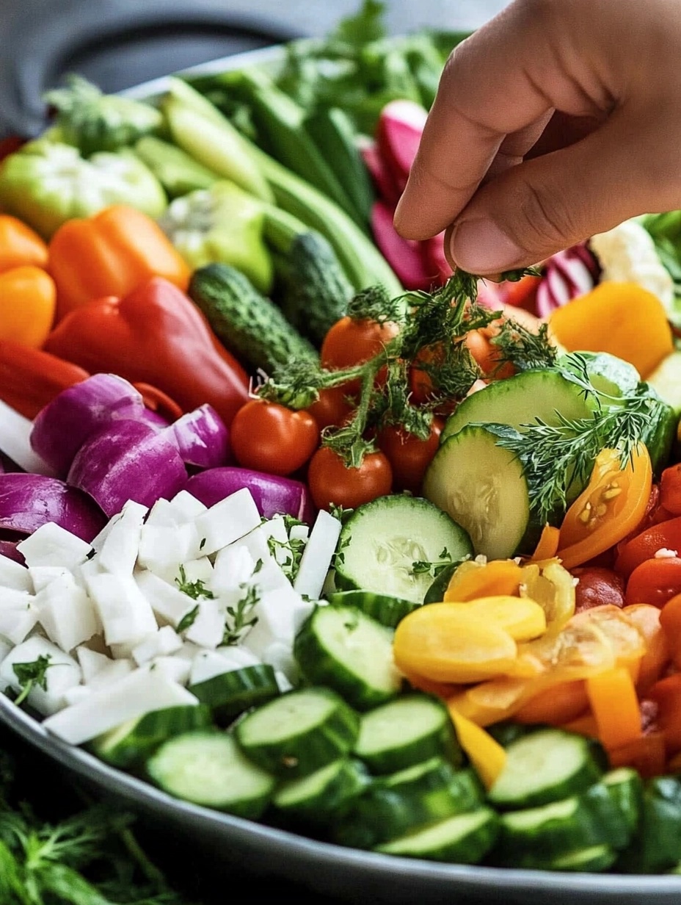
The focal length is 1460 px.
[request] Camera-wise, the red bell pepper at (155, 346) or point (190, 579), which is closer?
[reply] point (190, 579)
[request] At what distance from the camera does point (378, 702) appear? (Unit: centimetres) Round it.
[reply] 34
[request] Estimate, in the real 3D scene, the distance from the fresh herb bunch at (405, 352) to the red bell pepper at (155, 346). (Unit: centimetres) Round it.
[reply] 10
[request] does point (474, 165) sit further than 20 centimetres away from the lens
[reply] yes
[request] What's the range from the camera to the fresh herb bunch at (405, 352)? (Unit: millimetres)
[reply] 410
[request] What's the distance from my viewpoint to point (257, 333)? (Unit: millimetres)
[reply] 491
